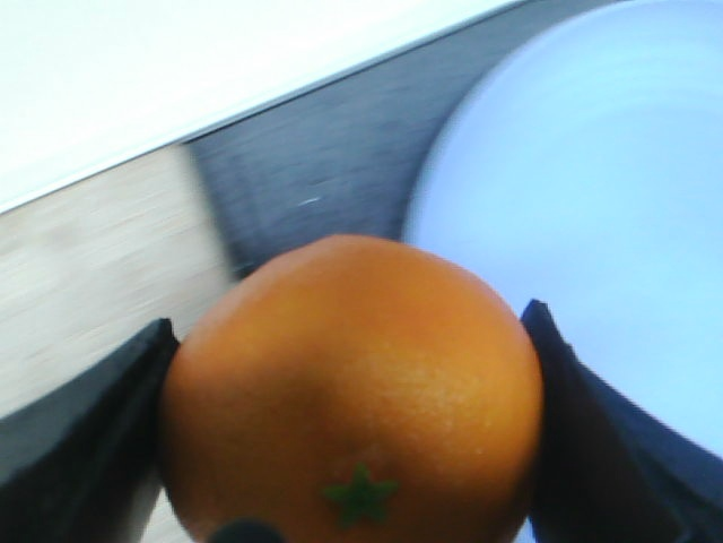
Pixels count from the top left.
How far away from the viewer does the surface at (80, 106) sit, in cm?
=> around 23.0 centimetres
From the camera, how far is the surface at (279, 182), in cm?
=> around 23.3 centimetres
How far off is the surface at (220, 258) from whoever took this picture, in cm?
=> around 20.9 centimetres
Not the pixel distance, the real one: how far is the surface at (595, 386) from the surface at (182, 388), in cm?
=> around 6.8 centimetres
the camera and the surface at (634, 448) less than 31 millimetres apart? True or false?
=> false
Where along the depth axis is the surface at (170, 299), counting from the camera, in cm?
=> around 20.4 centimetres
